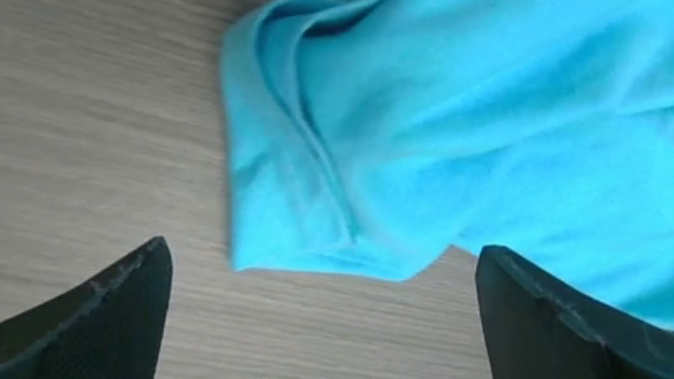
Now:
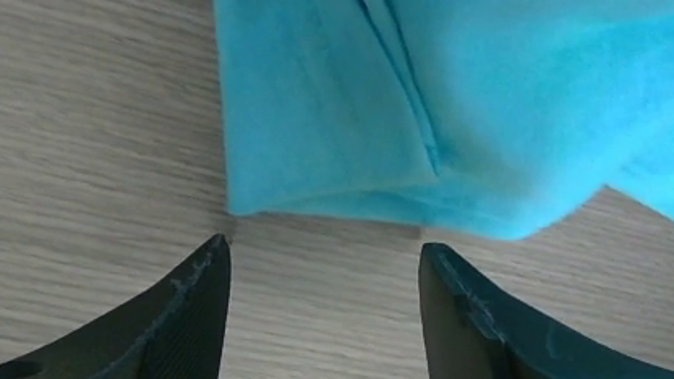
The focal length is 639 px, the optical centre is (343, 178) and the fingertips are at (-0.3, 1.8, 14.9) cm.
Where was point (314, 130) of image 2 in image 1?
[284, 218]
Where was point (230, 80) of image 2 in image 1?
[238, 193]
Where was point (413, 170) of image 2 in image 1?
[341, 240]
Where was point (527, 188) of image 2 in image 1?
[406, 249]
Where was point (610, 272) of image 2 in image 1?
[461, 301]
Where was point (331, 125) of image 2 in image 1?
[294, 215]
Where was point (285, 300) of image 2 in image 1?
[260, 327]
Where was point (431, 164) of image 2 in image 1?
[351, 236]
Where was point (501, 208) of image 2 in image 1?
[393, 261]
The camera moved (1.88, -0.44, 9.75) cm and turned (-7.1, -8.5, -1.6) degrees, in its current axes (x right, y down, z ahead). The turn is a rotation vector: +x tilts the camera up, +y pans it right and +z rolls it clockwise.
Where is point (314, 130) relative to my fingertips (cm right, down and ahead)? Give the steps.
Match in image 1: (284, 218)
Lens distortion: small
Without the rotation = (284, 218) rotated by (7.1, 8.5, 1.6) degrees = (379, 138)
Shift in x = 379 - 314 = 65 px
Pixels from centre = 379 - 343 = 36 px
Depth = (focal length · move right - pixels from centre · move ahead) / shift = (639 · 1.88 - 36 · 9.75) / 65 = (1201.32 - 351) / 65 = 850.32 / 65 = 13.1 cm
Right of the camera = (x - centre x) · depth / focal length = (314 - 343) · 13.1 / 639 = -0.6 cm
Down from the camera = (y - centre y) · depth / focal length = (130 - 178) · 13.1 / 639 = -1.0 cm
Offset = (right, down, depth) - fingertips = (-0.6, -1.0, 13.1) - (-0.3, 1.8, 14.9) = (-0.3, -2.8, -1.8) cm
Between the fingers? no
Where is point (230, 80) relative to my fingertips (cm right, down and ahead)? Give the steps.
Match in image 1: (238, 193)
Lens distortion: small
Without the rotation = (238, 193) rotated by (7.1, 8.5, 1.6) degrees = (334, 112)
Shift in x = 334 - 230 = 104 px
Pixels from centre = 334 - 343 = -9 px
Depth = (focal length · move right - pixels from centre · move ahead) / shift = (639 · 1.88 - (-9) · 9.75) / 104 = (1201.32 - (-87.75)) / 104 = 1289.07 / 104 = 12.4 cm
Right of the camera = (x - centre x) · depth / focal length = (230 - 343) · 12.4 / 639 = -2.2 cm
Down from the camera = (y - centre y) · depth / focal length = (80 - 178) · 12.4 / 639 = -1.9 cm
Offset = (right, down, depth) - fingertips = (-2.2, -1.9, 12.4) - (-0.3, 1.8, 14.9) = (-1.9, -3.7, -2.5) cm
Between the fingers? no
